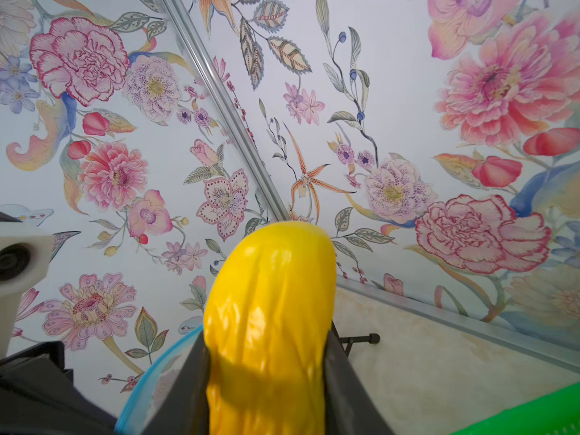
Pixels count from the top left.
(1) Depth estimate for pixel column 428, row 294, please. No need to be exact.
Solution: 49 centimeters
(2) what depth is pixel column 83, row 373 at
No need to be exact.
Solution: 47 centimeters
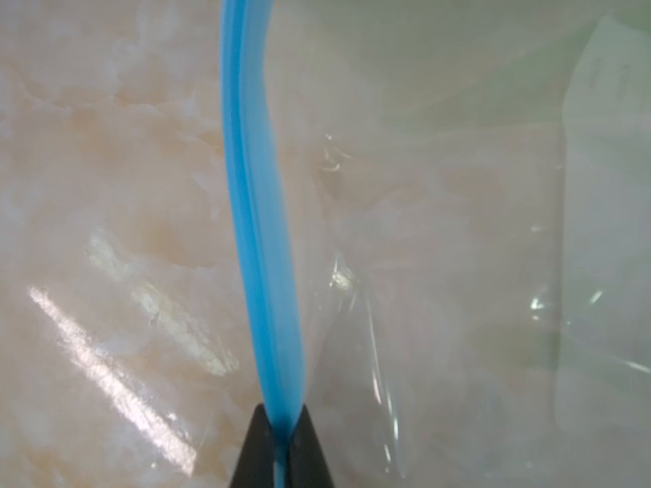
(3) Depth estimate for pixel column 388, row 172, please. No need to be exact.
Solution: 13 centimeters
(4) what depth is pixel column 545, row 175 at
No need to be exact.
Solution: 14 centimeters
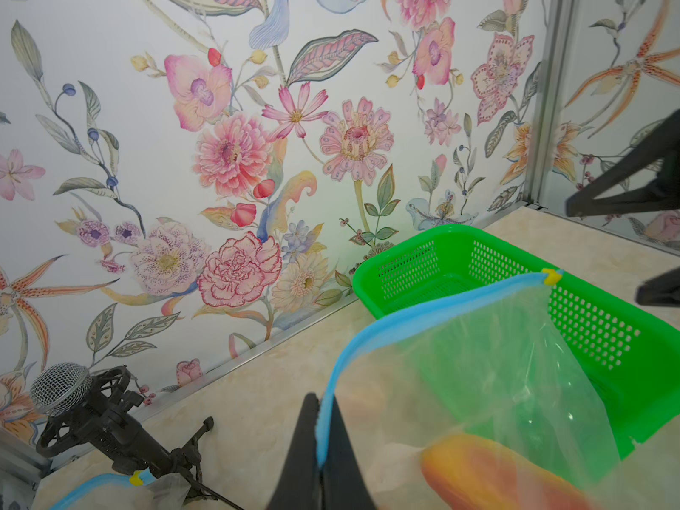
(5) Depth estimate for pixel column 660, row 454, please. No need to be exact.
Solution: 35 centimeters
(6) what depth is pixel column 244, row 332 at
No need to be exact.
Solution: 56 centimeters
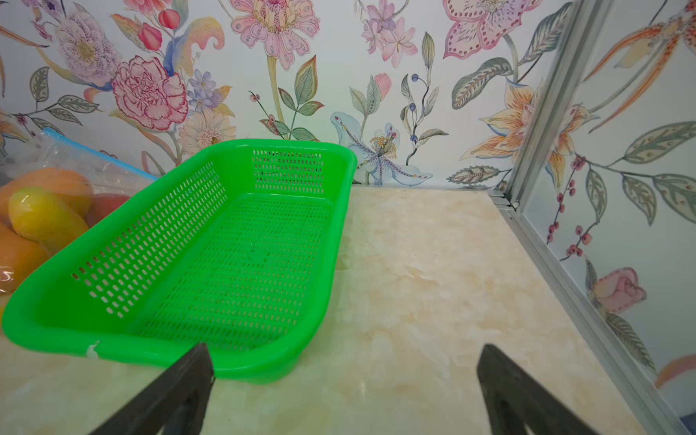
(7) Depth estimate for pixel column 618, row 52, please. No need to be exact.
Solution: 37 centimeters
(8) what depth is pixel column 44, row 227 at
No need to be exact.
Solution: 31 centimeters
